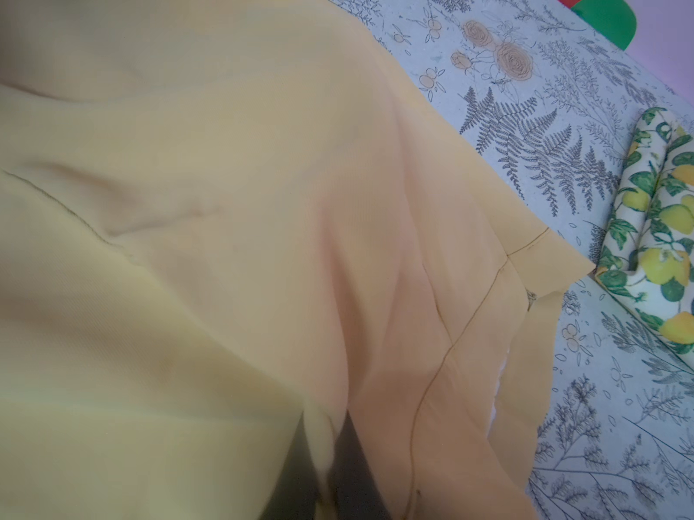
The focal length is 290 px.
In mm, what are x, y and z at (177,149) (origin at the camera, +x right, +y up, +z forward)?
(-87, 52, 141)

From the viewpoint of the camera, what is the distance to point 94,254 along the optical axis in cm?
12.4

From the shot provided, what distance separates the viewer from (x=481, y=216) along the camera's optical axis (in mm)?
231

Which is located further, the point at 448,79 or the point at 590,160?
the point at 590,160

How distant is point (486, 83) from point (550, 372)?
0.223m

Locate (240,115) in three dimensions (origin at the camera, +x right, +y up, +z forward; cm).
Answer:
(-5.5, 7.0, 14.6)

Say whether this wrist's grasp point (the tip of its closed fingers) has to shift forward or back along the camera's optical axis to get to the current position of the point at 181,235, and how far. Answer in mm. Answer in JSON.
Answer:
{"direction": "forward", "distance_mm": 34}

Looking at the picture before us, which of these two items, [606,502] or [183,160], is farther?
[606,502]

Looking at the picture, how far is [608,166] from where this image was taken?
281 millimetres

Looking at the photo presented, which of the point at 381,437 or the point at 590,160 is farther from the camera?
the point at 590,160

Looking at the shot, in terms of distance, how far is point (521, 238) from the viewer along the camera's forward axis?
23.6cm

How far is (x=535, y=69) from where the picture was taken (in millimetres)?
287

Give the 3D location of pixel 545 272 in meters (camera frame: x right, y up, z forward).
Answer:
(0.149, -0.009, 0.235)

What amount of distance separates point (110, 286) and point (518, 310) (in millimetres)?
249

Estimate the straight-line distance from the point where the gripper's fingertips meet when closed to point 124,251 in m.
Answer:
0.111

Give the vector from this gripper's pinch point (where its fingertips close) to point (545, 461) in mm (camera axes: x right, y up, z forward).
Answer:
(132, -70, 102)

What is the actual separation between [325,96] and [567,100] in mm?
262

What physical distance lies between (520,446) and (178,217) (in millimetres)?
237

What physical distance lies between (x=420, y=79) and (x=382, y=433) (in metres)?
0.245

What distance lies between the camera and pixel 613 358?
231 millimetres

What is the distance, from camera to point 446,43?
0.263 m

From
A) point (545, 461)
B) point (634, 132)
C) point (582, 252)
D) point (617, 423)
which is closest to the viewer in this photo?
point (545, 461)

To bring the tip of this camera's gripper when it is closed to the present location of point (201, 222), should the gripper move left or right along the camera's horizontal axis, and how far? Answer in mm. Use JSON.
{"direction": "left", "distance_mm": 62}

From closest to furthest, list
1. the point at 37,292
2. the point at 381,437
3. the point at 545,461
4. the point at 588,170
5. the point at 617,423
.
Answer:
the point at 37,292 → the point at 381,437 → the point at 545,461 → the point at 617,423 → the point at 588,170

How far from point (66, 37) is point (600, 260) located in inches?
14.81

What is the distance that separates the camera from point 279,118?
14.6 centimetres

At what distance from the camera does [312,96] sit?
0.493ft
